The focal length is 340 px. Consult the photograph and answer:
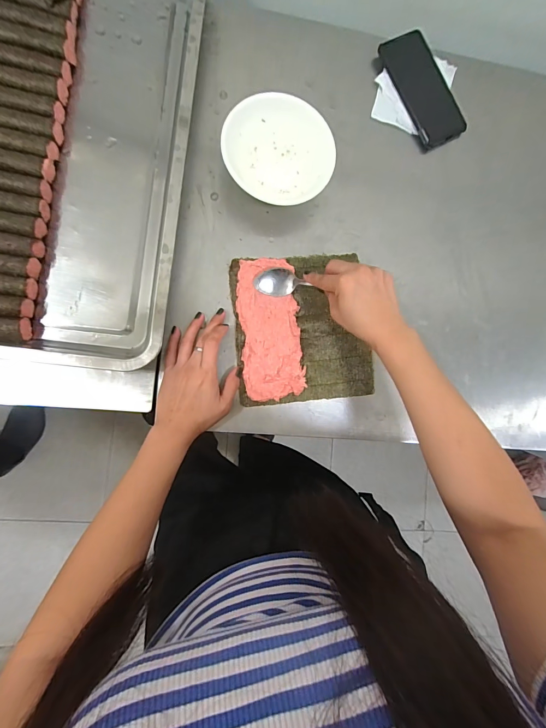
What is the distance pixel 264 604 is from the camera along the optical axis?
252 millimetres

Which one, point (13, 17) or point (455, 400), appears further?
point (13, 17)

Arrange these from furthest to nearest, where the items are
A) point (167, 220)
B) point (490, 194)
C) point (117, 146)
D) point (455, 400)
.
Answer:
point (490, 194) > point (117, 146) > point (167, 220) > point (455, 400)

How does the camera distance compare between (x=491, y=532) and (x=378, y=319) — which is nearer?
(x=491, y=532)

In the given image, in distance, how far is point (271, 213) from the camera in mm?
470

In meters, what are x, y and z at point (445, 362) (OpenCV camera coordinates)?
(0.253, -0.003, 0.495)

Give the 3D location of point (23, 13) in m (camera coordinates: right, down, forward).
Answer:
(-0.303, -0.426, 0.409)

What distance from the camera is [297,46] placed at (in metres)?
0.477

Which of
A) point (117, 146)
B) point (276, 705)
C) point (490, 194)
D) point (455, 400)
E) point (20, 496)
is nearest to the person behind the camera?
point (276, 705)

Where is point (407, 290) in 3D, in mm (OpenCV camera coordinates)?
(196, -108, 492)

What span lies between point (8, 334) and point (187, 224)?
252mm

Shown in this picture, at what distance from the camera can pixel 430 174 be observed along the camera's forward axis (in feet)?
1.676

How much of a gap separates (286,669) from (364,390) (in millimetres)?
355

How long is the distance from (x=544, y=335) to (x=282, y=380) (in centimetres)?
41.3

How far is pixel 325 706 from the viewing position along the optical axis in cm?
13.9

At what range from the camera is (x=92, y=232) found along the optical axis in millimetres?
434

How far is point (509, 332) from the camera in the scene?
1.670 ft

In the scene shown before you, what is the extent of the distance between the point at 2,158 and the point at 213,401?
377 mm

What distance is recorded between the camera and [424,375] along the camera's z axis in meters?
0.338

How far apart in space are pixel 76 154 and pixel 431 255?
50.8 cm

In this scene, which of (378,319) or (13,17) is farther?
(13,17)

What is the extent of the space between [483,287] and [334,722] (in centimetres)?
54.5

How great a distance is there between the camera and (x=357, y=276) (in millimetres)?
366
